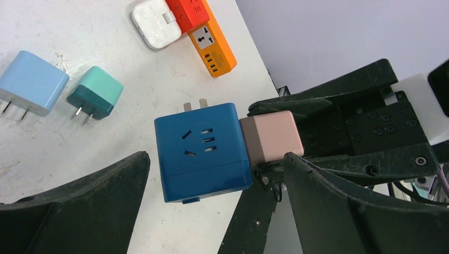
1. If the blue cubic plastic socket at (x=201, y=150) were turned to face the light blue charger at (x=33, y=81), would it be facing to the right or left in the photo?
left
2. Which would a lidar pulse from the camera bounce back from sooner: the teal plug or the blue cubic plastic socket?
the blue cubic plastic socket
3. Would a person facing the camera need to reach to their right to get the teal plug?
yes
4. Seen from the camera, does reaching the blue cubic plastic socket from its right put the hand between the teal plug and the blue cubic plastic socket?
no
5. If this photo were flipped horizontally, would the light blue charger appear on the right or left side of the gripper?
right
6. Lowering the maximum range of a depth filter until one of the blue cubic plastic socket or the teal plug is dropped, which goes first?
the teal plug
